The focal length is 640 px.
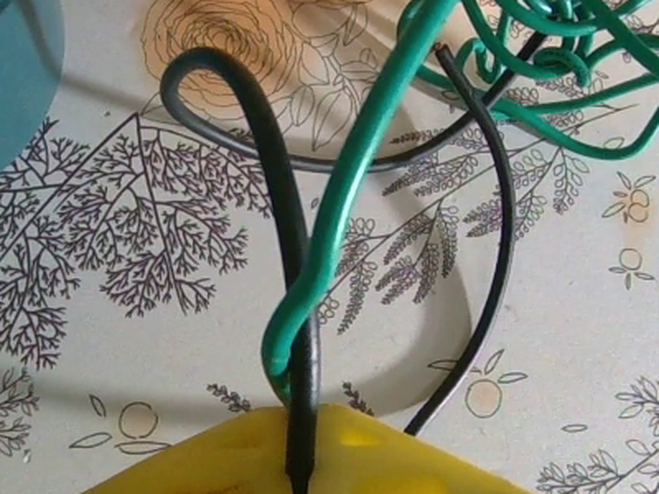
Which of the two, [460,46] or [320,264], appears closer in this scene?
[320,264]

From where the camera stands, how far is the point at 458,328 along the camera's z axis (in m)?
0.15

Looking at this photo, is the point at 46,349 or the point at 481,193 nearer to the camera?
the point at 46,349

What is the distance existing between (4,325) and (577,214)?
0.13 m

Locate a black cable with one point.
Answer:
[254, 125]

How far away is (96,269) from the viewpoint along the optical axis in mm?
134

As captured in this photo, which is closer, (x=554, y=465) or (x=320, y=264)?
(x=320, y=264)

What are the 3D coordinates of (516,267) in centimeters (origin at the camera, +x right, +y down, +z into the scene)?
(4.4, 0.5, 15.4)

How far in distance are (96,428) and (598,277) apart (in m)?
0.12

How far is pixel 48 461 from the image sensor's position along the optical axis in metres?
0.12

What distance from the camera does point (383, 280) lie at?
146mm

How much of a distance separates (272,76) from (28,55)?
64mm

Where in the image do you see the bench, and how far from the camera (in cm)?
[7,307], 12.9 cm

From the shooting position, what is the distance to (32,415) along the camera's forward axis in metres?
0.12

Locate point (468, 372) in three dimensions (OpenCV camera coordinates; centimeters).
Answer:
(3.0, 2.7, 14.4)

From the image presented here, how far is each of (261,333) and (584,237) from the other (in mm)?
82

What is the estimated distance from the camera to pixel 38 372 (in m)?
0.13

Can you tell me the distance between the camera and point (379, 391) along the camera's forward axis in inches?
5.50

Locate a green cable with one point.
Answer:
[549, 27]

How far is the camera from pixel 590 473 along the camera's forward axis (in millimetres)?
144
